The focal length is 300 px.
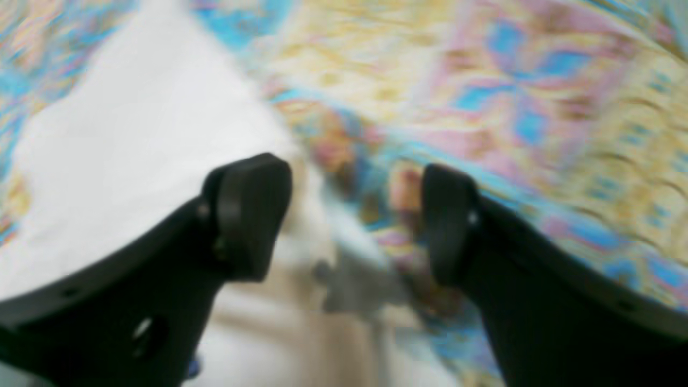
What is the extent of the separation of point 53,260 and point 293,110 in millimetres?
215

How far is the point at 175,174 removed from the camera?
0.190 m

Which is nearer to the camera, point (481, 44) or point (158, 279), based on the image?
point (158, 279)

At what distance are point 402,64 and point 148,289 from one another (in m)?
0.151

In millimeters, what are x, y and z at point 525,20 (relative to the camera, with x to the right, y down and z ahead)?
(91, -87, 146)

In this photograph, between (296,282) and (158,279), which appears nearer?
(158,279)

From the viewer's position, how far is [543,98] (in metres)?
0.145

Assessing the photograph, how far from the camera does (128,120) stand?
197 millimetres

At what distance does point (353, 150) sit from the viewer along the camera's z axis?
16.5 cm

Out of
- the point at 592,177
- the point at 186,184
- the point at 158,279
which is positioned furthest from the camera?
the point at 186,184

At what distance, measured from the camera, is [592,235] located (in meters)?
0.142

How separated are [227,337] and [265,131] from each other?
0.131 meters

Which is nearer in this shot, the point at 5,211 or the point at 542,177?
the point at 542,177

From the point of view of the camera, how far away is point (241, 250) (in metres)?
0.082

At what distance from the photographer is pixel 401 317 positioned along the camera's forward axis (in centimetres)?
16.2

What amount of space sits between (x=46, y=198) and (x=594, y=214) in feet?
1.150

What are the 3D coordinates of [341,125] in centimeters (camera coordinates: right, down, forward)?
(-0.2, -3.9, 16.6)

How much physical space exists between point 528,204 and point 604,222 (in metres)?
0.035

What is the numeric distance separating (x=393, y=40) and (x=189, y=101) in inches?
5.12

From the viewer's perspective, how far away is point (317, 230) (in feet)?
0.560

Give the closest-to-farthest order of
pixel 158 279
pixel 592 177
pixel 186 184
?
pixel 158 279, pixel 592 177, pixel 186 184

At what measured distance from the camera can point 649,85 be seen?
0.445ft

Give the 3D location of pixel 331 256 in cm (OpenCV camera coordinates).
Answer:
(-0.8, 3.6, 17.0)
